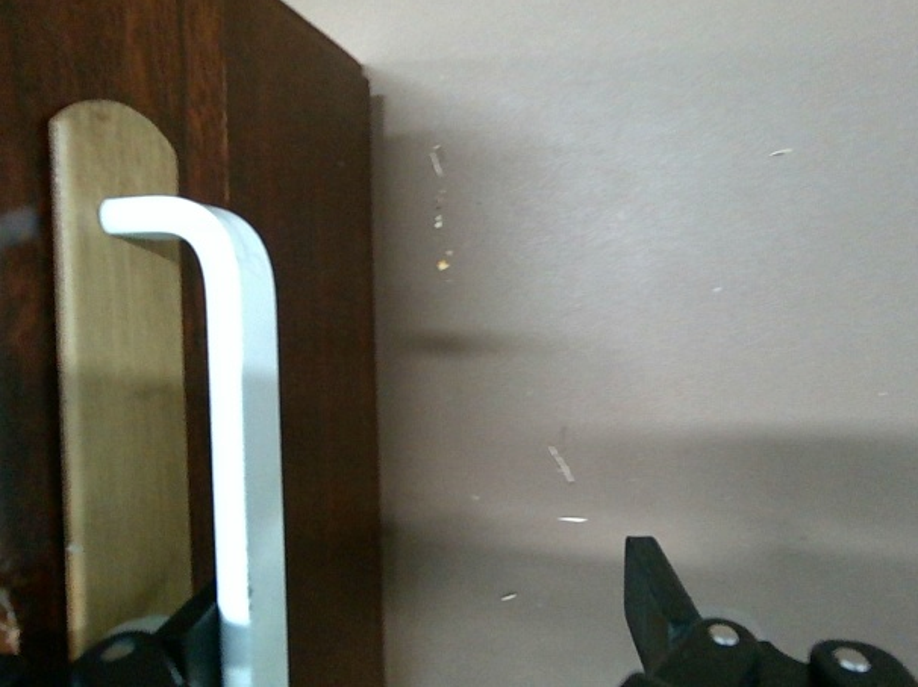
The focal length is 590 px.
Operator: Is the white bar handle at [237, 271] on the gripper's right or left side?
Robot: left
